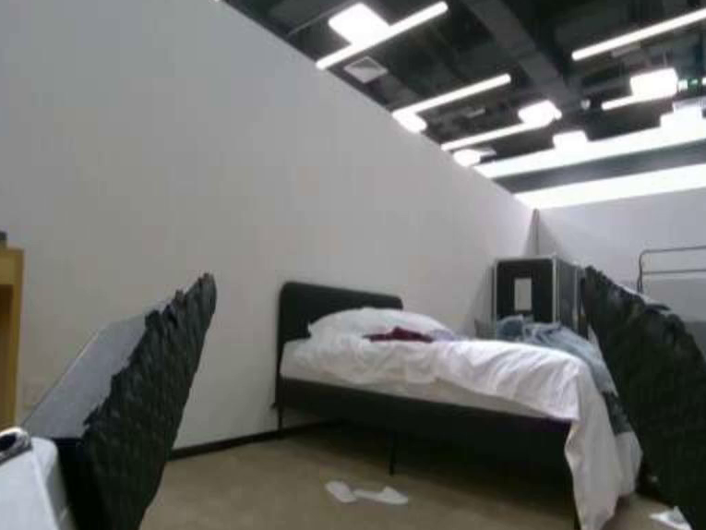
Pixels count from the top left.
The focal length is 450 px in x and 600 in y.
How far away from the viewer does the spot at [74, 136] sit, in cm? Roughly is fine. 228 centimetres
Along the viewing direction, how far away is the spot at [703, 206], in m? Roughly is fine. 5.40 metres
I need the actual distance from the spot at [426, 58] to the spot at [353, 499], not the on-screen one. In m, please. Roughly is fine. 6.29 metres
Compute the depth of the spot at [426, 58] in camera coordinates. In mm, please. 7260 millimetres
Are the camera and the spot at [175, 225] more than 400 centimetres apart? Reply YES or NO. NO
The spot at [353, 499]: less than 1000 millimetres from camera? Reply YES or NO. NO
